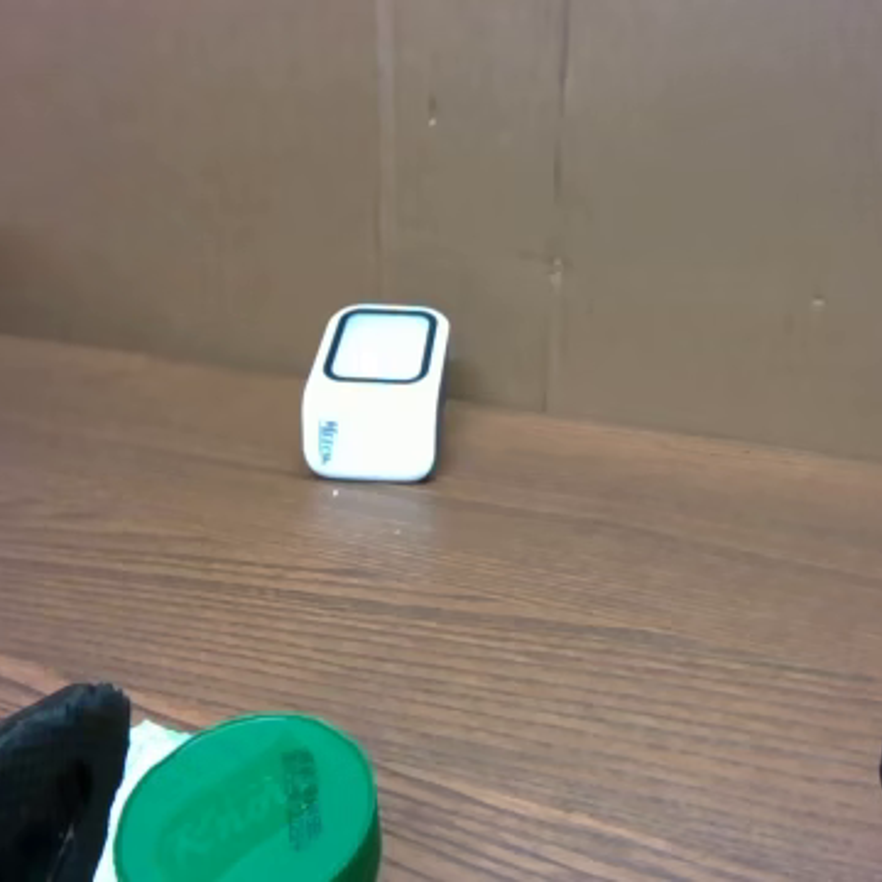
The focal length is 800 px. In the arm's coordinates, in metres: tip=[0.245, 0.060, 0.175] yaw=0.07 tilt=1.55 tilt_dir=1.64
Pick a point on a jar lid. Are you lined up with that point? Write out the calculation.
Jar lid: at (256, 807)
Going straight down, the gripper lands: below the picture
Gap right in the picture ~ -0.062 m
Gap up in the picture ~ 0.074 m
Picture right, in the arm's axes = (cos(yaw), sin(yaw)) = (cos(0.07), sin(0.07)) = (0.998, 0.070)
Picture up, in the arm's axes = (-sin(yaw), cos(yaw)) = (-0.070, 0.998)
Move = gap right * picture right + gap up * picture up = -0.062 * (0.998, 0.070) + 0.074 * (-0.070, 0.998) = (-0.067, 0.070) m
New position = tip + move = (0.245, 0.060) + (-0.067, 0.070) = (0.178, 0.130) m
Distance to move = sqrt((-0.067)**2 + 0.070**2) = 0.097 m
Lined up (within 0.02 m)? 0.097 >= 0.02, so no
